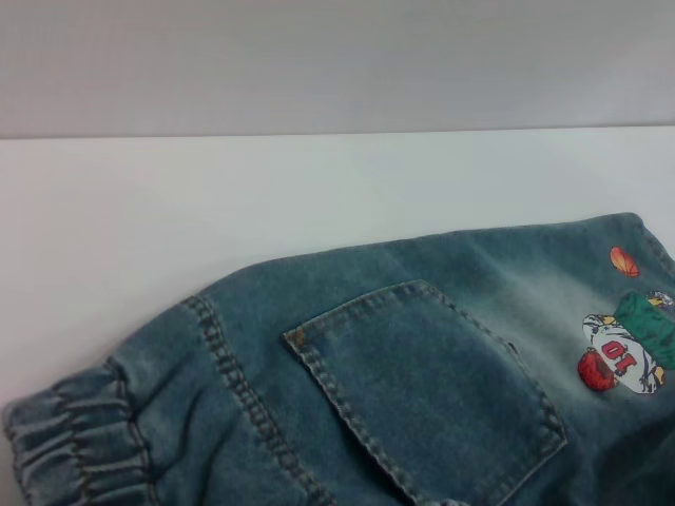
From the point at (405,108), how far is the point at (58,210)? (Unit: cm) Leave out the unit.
24.8
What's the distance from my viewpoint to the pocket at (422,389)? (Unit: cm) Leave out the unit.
32.6
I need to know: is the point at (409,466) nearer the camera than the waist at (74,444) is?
Nope
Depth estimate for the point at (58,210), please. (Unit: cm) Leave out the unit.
30.7
